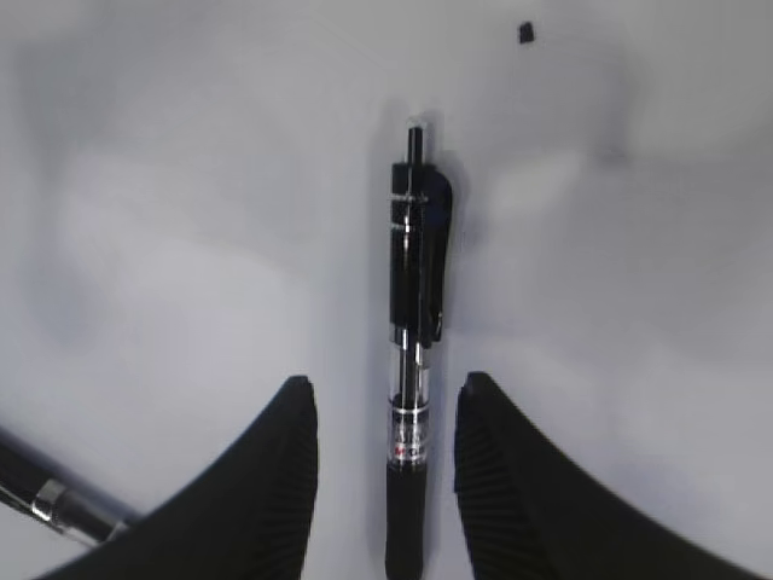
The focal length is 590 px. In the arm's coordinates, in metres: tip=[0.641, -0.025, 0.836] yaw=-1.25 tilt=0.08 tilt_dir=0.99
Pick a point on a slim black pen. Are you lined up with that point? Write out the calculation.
Slim black pen: pixel (30, 489)
Where the gripper would land: (387, 312)
Gap right in the picture: about -0.104 m
Gap up in the picture: about -0.055 m
Picture right, in the arm's axes = (cos(yaw), sin(yaw)) = (cos(-1.25), sin(-1.25)) = (0.315, -0.949)
Picture up, in the arm's axes = (-sin(yaw), cos(yaw)) = (0.949, 0.315)
Move = gap right * picture right + gap up * picture up = -0.104 * (0.315, -0.949) + (-0.055) * (0.949, 0.315) = (-0.085, 0.081) m
Goal = tip + move = (0.641, -0.025) + (-0.085, 0.081) = (0.556, 0.056) m
Distance to move = sqrt((-0.085)^2 + 0.081^2) = 0.117 m
Lined up (within 0.02 m)? 0.117 >= 0.02, so no
